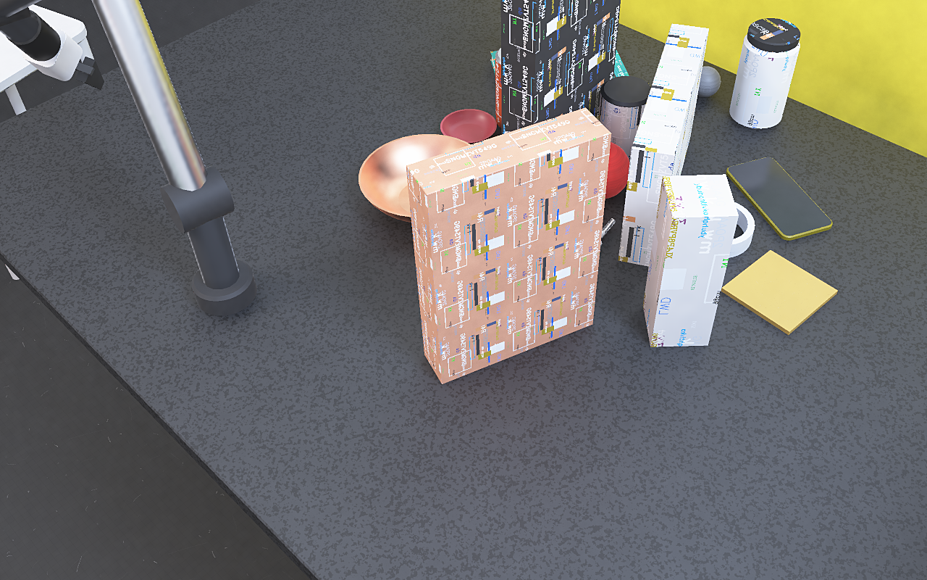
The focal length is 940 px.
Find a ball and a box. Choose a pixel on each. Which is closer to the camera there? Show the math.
Ball: at (708, 82), depth ≈ 144.5 cm
Box: at (688, 259), depth ≈ 102.1 cm
Comparison: 102.1 < 144.5
Answer: box
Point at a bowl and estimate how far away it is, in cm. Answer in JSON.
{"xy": [468, 125], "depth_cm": 144.2}
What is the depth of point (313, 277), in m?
1.230
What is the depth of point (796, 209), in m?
1.278
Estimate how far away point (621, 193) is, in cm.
132.6
